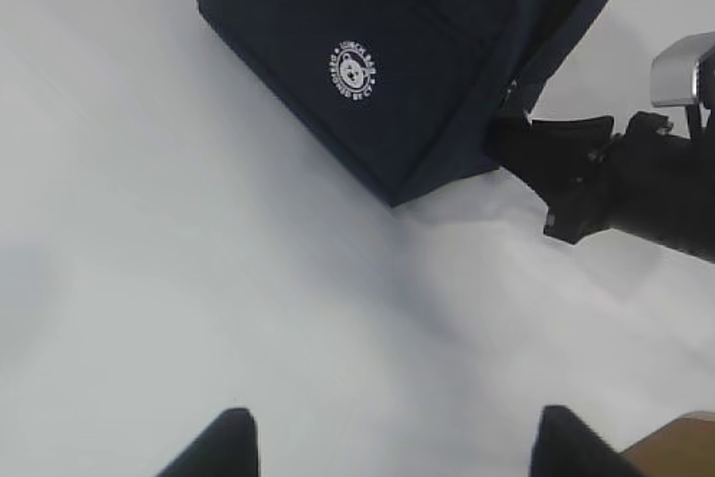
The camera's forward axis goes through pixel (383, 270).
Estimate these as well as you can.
where is the small round white logo relative to the camera? answer as x, y, z in centimeters, using x right, y down, z forward.
(-1.8, -11.5, 40.7)

